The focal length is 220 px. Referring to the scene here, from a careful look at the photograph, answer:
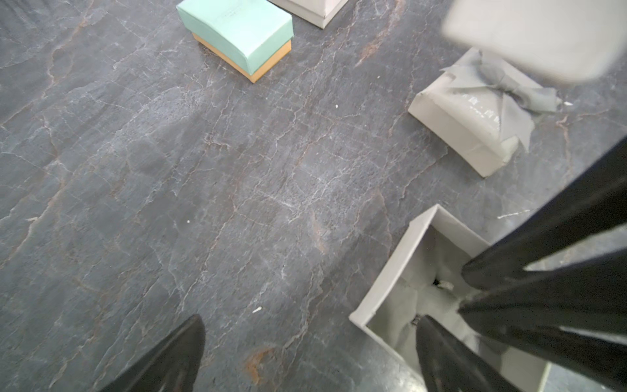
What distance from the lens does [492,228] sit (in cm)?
14.8

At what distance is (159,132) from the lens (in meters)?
0.171

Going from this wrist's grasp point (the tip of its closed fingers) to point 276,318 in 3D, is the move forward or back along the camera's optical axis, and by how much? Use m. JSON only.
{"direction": "forward", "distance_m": 0.036}

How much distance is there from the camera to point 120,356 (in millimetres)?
125

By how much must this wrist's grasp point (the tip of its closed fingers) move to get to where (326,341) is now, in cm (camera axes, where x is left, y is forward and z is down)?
(-0.8, 3.2, 2.8)

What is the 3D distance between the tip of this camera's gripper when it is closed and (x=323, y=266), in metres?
0.046

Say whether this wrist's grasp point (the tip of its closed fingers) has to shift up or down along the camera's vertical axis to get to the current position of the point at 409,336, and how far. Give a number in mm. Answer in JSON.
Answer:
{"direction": "down", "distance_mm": 22}

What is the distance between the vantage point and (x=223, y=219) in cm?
15.0

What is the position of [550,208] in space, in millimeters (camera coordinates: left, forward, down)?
(-90, 83, 4)

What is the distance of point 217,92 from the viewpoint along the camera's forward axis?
183 mm

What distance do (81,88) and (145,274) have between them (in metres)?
0.166

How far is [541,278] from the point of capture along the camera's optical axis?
74mm

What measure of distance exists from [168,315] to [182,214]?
0.058 m

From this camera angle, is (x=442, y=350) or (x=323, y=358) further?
(x=323, y=358)

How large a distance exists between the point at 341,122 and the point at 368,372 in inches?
6.16

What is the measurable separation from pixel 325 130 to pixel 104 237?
16.8 cm

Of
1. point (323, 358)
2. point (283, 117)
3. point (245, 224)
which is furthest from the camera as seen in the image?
point (283, 117)

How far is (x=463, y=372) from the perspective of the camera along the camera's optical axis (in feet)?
0.219

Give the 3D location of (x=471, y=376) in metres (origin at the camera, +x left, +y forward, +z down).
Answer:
(-0.047, 0.064, 0.049)

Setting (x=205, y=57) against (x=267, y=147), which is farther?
(x=205, y=57)

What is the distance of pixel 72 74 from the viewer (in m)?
0.189

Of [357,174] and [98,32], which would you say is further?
[98,32]

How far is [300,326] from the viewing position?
5.10 inches

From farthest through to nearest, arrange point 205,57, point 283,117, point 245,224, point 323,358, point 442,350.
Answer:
point 205,57, point 283,117, point 245,224, point 323,358, point 442,350

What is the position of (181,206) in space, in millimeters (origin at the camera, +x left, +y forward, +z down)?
(91, 153, 6)

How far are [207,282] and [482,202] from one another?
0.192 metres

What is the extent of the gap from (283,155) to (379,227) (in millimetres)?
84
